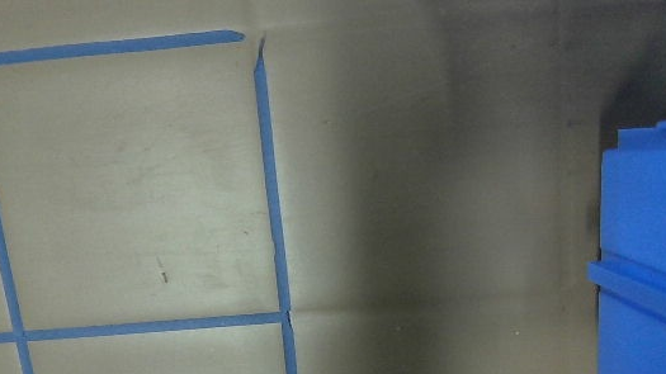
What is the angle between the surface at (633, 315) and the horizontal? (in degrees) 89
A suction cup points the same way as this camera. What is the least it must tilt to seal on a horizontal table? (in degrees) 9
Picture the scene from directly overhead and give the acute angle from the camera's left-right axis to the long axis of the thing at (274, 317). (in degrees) 5
